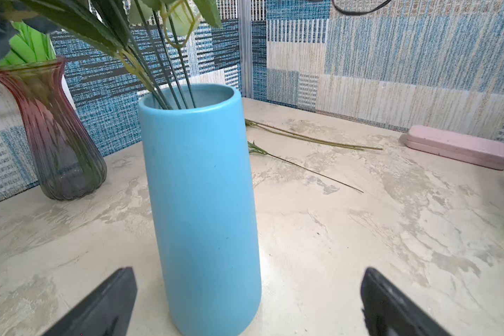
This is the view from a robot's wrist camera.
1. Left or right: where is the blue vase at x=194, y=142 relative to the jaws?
left
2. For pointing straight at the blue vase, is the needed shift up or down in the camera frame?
up
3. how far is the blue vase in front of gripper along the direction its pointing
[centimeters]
7.0
